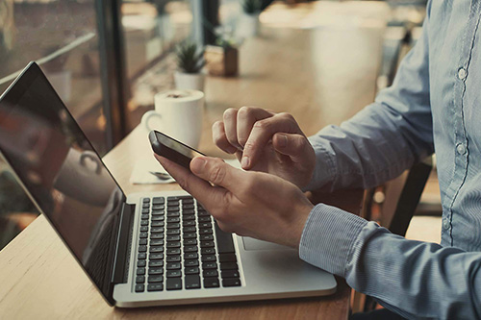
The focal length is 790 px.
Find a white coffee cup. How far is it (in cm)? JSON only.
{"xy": [177, 115], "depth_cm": 130.4}
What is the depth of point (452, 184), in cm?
107.4
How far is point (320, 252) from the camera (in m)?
0.897
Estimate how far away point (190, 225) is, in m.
1.006
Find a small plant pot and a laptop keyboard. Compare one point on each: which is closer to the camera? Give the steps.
Small plant pot: at (221, 61), depth ≈ 190.4 cm
Laptop keyboard: at (183, 248), depth ≈ 94.7 cm
Comparison: 94.7 < 190.4
Closer: laptop keyboard
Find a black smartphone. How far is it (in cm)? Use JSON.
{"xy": [172, 149], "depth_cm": 91.8}
